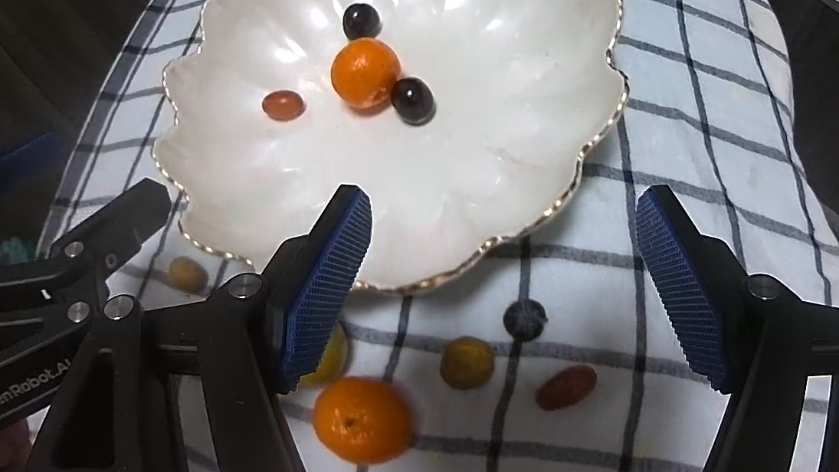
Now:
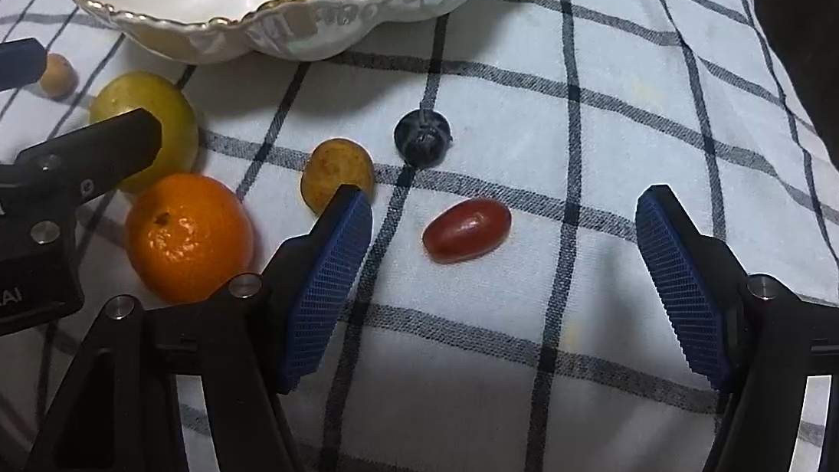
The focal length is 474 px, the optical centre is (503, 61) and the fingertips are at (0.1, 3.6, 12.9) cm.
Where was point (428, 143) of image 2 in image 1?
[531, 330]
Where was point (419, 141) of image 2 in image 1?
[525, 329]
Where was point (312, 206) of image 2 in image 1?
[451, 386]
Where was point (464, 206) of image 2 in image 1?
[563, 373]
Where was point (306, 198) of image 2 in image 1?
[446, 381]
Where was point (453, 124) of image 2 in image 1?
[547, 308]
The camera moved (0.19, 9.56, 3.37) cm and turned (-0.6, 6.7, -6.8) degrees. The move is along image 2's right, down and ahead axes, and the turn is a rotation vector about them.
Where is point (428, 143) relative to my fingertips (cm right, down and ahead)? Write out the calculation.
Match in image 1: (531, 330)
Lens distortion: too large to triangulate
Estimated depth ≈ 16.7 cm
Right of the camera = (x − centre x) × depth / focal length = (428 − 503) × 16.7 / 474 = -2.6 cm
Down from the camera = (y − centre y) × depth / focal length = (143 − 61) × 16.7 / 474 = 2.9 cm
Offset = (right, down, depth) − fingertips = (-2.6, 2.9, 16.7) − (0.1, 3.6, 12.9) = (-2.7, -0.7, 3.8) cm
Between the fingers? no
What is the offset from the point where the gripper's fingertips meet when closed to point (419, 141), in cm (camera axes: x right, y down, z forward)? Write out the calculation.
Match in image 1: (525, 329)
Lens distortion: too large to triangulate
Estimated depth ≈ 16.6 cm
Right of the camera = (x − centre x) × depth / focal length = (419 − 503) × 16.6 / 474 = -2.9 cm
Down from the camera = (y − centre y) × depth / focal length = (141 − 61) × 16.6 / 474 = 2.8 cm
Offset = (right, down, depth) − fingertips = (-2.9, 2.8, 16.6) − (0.1, 3.6, 12.9) = (-3.0, -0.8, 3.7) cm
Between the fingers? no
